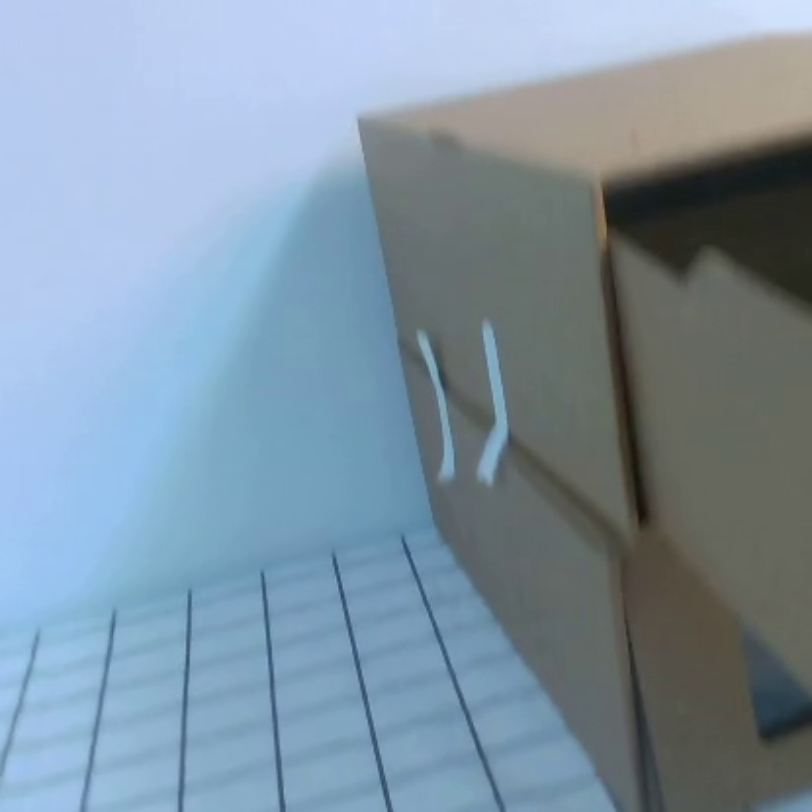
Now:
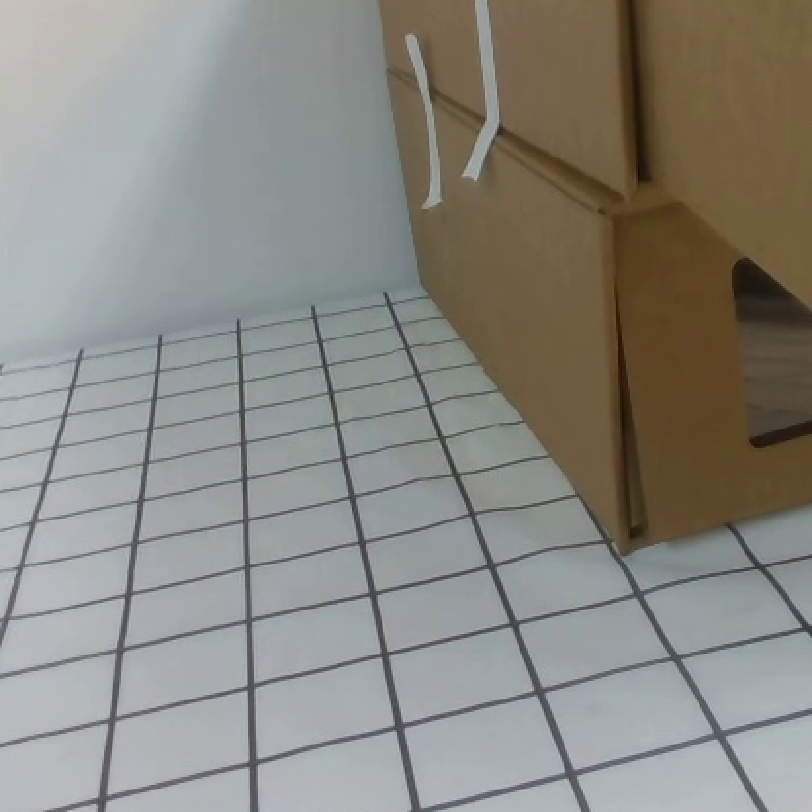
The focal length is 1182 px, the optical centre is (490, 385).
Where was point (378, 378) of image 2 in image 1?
[401, 640]
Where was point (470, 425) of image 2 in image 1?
[492, 694]
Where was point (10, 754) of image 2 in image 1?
out of view
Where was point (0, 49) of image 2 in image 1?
[42, 352]
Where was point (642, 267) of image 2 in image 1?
[648, 592]
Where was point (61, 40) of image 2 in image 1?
[98, 339]
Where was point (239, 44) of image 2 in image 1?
[261, 330]
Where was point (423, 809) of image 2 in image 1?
out of view
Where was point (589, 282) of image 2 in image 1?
[600, 602]
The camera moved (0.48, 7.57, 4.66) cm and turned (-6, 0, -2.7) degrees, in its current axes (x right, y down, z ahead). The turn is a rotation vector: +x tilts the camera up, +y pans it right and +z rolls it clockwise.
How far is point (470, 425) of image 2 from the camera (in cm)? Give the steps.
Match in image 1: (492, 694)
Lens distortion: small
Without the rotation = (492, 694) rotated by (6, 0, 2.7) degrees = (481, 565)
Disparity in y = 565 − 425 = 140 px
Pixels from centre = 565 − 385 = 180 px
Depth = (focal length × move down − pixels from centre × move ahead) / disparity = (1182 × 7.57 − 180 × 4.66) / 140 = (8947.74 − 838.8) / 140 = 8108.94 / 140 = 57.9 cm
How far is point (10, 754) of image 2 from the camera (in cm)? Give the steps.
Match in image 1: out of view, so can't triangulate
Depth by eye ≈ 40.7 cm
